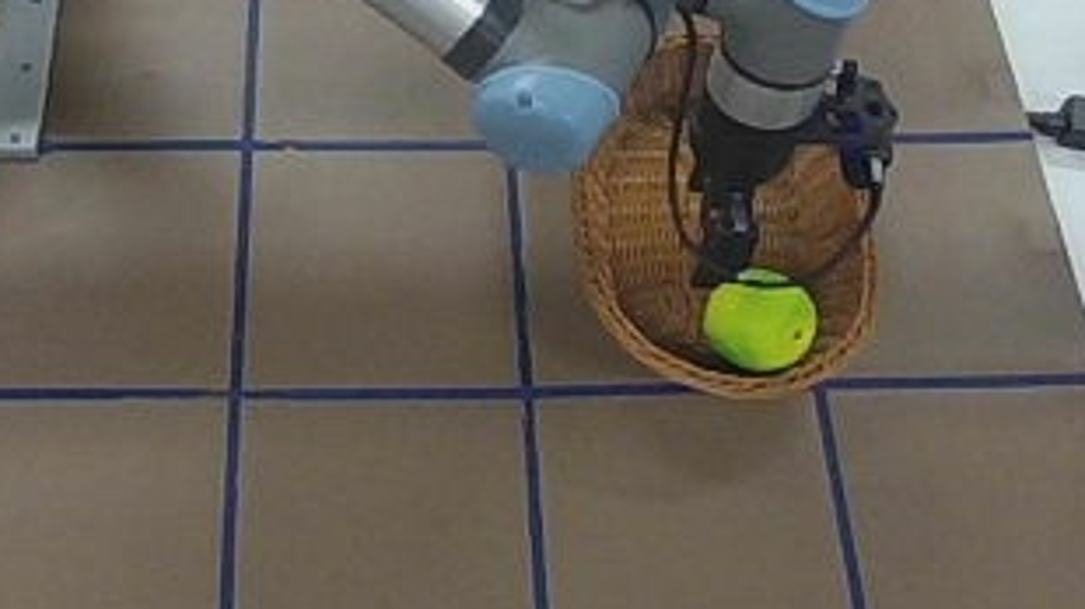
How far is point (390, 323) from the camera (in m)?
1.093
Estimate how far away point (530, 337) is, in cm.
108.8
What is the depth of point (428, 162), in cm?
117.5
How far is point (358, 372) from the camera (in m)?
1.073
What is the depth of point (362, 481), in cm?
103.0
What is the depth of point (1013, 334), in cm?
108.3
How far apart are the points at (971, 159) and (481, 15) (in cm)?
65.5
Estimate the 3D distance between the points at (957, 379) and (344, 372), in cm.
50.4
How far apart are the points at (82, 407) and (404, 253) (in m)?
0.301
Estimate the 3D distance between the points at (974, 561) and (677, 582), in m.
0.229
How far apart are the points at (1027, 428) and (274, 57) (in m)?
0.725
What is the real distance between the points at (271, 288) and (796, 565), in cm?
47.5
